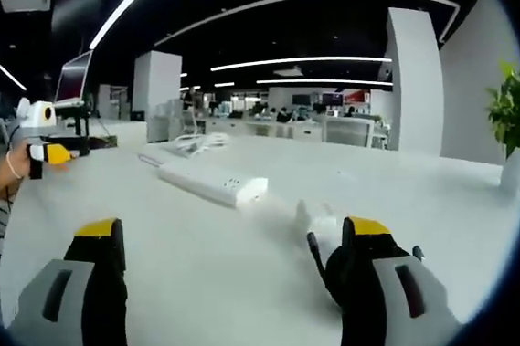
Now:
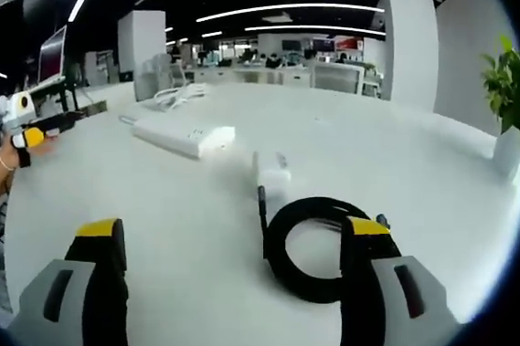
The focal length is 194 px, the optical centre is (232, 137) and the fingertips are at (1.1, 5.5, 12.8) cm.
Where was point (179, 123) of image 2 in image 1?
[206, 170]
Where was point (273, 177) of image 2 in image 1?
[324, 224]
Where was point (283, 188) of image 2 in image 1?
[331, 234]
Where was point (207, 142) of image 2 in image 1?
[243, 192]
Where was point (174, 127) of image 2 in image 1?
[204, 174]
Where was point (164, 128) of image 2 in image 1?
[194, 174]
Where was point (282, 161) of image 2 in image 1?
[328, 209]
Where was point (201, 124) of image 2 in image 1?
[233, 173]
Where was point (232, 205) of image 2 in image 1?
[278, 253]
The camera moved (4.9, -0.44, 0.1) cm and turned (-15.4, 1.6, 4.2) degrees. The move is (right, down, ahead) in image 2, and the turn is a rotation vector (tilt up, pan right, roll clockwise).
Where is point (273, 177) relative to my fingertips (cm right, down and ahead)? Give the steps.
Match in image 1: (324, 224)
Lens distortion: too large to triangulate
Estimated depth ~ 17.4 cm
Right of the camera ~ 3.8 cm
Down from the camera ~ 3.7 cm
From the fingertips = (right, down, depth) - fingertips = (3.8, 3.7, 17.4) - (1.1, 5.5, 12.8) = (2.7, -1.8, 4.6) cm
If I closed now, would that point be between the fingertips? no
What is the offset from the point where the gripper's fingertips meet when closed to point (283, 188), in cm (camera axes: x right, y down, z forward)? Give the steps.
Match in image 1: (331, 234)
Lens distortion: too large to triangulate
Estimated depth ~ 17.6 cm
Right of the camera ~ 4.9 cm
Down from the camera ~ 4.9 cm
From the fingertips = (right, down, depth) - fingertips = (4.9, 4.9, 17.6) - (1.1, 5.5, 12.8) = (3.8, -0.6, 4.8) cm
If I closed now, would that point be between the fingertips? no
